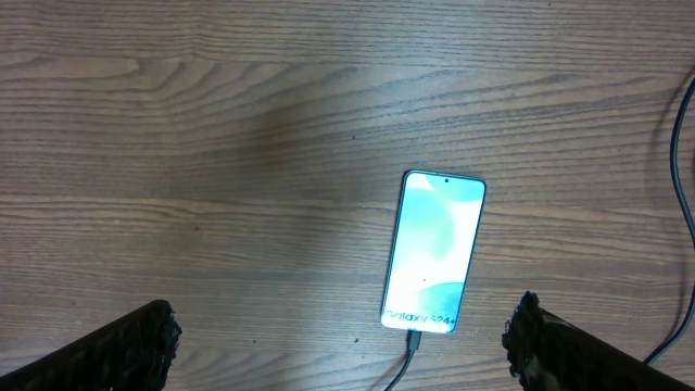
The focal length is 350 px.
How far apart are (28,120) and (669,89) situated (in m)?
0.566

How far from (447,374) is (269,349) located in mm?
190

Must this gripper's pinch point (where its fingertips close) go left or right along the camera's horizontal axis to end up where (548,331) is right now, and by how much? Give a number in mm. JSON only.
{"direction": "right", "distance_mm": 48}

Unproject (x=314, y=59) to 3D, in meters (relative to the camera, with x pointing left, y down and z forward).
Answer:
(0.029, -0.117, 0.300)

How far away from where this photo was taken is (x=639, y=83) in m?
0.306

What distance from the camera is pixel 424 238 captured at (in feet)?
1.079

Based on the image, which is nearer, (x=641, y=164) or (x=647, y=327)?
(x=641, y=164)

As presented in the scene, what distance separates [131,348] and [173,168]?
0.900ft

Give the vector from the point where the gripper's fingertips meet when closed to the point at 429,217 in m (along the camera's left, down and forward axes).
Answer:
(-0.075, -0.014, 0.229)

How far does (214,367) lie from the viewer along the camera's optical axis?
0.369 metres

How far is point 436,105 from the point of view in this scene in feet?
1.015

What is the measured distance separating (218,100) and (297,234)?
139 mm

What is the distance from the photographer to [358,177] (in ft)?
1.061

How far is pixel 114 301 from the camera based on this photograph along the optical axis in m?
0.350

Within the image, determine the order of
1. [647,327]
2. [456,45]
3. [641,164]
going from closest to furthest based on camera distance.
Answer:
[456,45] < [641,164] < [647,327]

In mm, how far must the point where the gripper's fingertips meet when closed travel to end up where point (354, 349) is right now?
297

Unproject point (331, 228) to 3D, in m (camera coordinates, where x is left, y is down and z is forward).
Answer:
(0.016, 0.031, 0.334)

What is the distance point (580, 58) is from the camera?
0.301 m

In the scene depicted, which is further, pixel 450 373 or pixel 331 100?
pixel 450 373

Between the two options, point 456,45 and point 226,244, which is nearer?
point 456,45

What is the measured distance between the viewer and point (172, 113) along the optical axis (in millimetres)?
309

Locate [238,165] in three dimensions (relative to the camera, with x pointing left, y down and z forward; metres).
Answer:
(0.100, -0.028, 0.320)

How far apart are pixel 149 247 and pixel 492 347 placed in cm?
35.9

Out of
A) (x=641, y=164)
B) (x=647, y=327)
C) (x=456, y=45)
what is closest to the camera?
(x=456, y=45)

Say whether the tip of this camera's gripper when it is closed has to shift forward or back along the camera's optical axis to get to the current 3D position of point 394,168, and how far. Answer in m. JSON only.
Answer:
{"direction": "forward", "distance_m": 0.226}

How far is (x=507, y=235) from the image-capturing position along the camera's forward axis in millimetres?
337

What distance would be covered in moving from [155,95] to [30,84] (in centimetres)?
10.8
